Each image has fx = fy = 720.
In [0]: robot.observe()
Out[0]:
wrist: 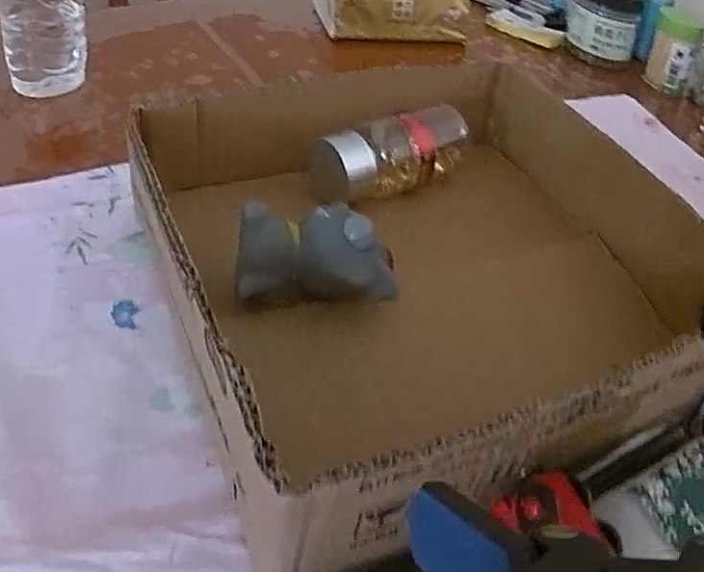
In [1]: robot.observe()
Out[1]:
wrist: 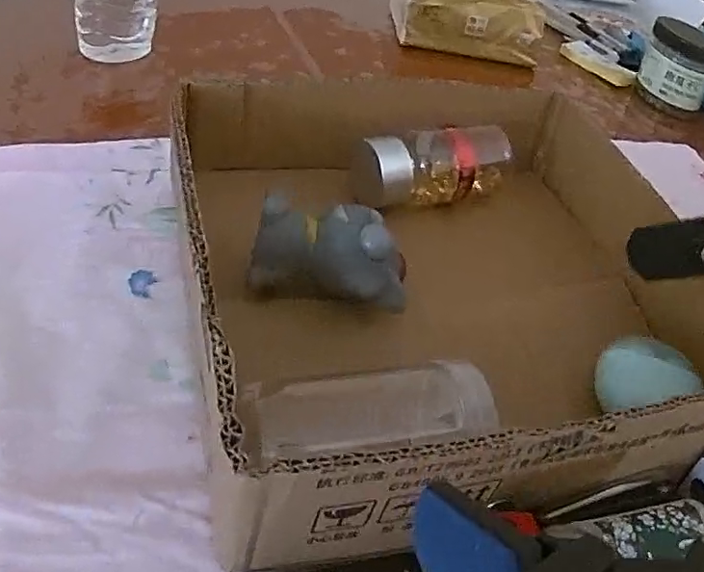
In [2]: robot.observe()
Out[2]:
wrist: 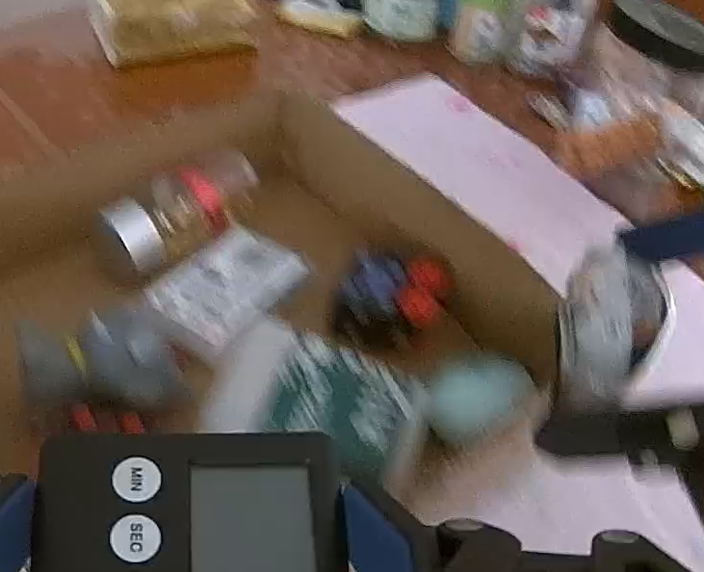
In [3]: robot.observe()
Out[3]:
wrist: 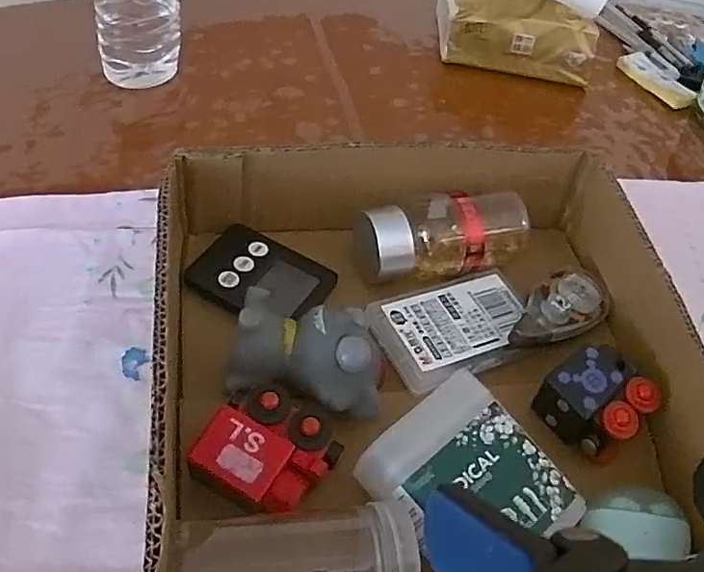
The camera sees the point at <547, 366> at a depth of 37 centimetres.
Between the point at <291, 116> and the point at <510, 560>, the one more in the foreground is the point at <510, 560>.
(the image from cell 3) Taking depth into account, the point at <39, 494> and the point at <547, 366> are 26 centimetres apart.
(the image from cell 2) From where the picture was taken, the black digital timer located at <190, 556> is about 12 centimetres away.
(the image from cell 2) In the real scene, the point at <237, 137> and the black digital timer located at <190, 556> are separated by 32 centimetres, point to point.
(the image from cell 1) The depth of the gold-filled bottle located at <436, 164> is 39 centimetres.
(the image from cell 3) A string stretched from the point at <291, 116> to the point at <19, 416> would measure 29 centimetres.
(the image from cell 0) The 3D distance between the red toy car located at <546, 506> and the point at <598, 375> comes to 11 centimetres.
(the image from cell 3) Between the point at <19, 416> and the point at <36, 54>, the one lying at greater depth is the point at <36, 54>.
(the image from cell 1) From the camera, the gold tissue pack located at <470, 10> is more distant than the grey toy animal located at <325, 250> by 28 centimetres.
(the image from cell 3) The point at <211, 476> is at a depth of 28 centimetres.
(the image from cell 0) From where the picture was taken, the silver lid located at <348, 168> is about 37 centimetres away.
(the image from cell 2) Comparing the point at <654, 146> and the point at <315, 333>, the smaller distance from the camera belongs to the point at <315, 333>.
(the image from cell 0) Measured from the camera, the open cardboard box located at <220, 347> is 23 centimetres away.
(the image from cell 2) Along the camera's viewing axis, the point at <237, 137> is 42 centimetres out.
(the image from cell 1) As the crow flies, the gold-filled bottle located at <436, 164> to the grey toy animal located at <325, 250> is 10 centimetres.
